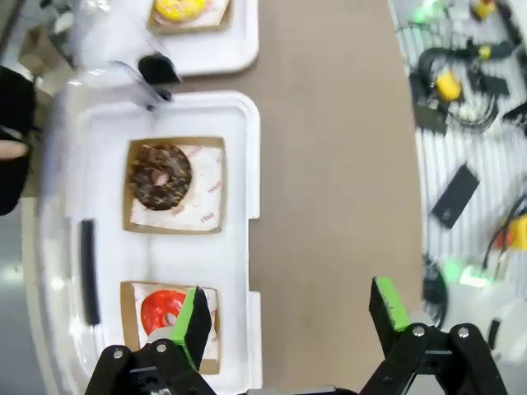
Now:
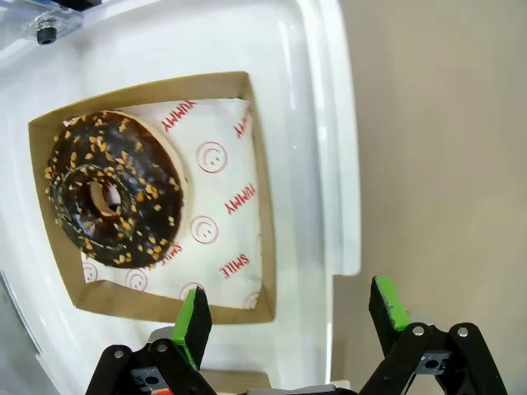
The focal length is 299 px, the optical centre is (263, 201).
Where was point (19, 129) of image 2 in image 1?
[112, 144]
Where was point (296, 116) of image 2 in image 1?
[239, 157]
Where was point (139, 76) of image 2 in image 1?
[181, 134]
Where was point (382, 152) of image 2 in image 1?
[274, 175]
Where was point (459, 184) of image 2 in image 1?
[314, 192]
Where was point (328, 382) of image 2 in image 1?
[246, 290]
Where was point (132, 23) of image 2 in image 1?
[182, 111]
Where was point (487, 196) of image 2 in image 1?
[332, 199]
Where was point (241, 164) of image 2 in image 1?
[216, 173]
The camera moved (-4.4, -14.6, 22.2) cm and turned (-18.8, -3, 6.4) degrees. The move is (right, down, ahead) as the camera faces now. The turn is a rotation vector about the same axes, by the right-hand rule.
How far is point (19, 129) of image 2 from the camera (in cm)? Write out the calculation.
In image 1: (112, 144)
Lens distortion: too large to triangulate
Depth by eye ~ 17.2 cm
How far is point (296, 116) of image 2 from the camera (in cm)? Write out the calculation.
In image 1: (239, 157)
Lens distortion: small
Corrected for the turn = (239, 157) rotated by (18.8, 3, -6.4) degrees = (242, 51)
Disparity in y = 51 - 116 = -65 px
Pixels from centre = 51 - 201 = -150 px
Depth = (focal length * move down - pixels from centre * move ahead) / disparity = (299 * (-14.6) - (-150) * 22.2) / (-65) = (-4365.4 - (-3330)) / (-65) = -1035.4 / (-65) = 15.9 cm
